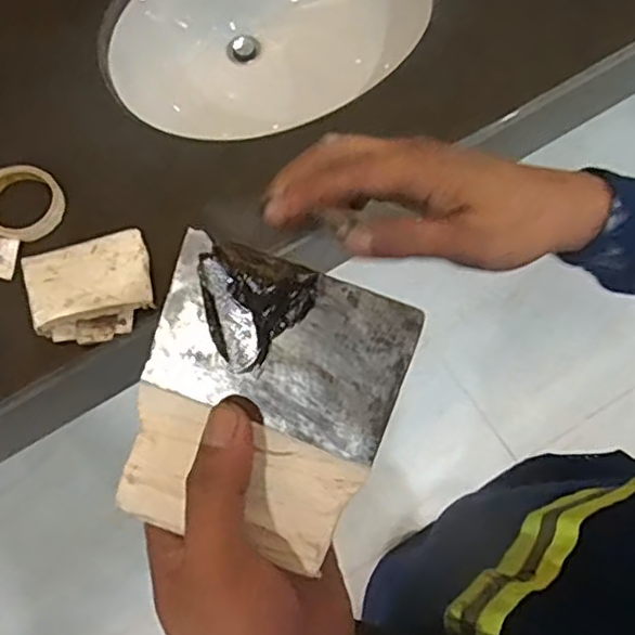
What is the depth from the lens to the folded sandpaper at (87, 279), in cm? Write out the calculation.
Opposite edges: (29, 309), (150, 275)
True span parallel to the image plane ≈ 13.5 cm
Span in the image = √((150 - 29)² + (309 - 275)²) = 126 px
Focal length ≈ 670 px
Depth = focal length · true span / span in the image = 670 · 13.5 / 126 = 71.8 cm
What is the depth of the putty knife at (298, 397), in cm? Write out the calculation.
Opposite edges: (275, 256), (178, 535)
True span parallel to the image plane ≈ 10.7 cm
Span in the image = √((275 - 178)² + (535 - 256)²) = 295 px
Depth = focal length · true span / span in the image = 670 · 10.7 / 295 = 24.3 cm
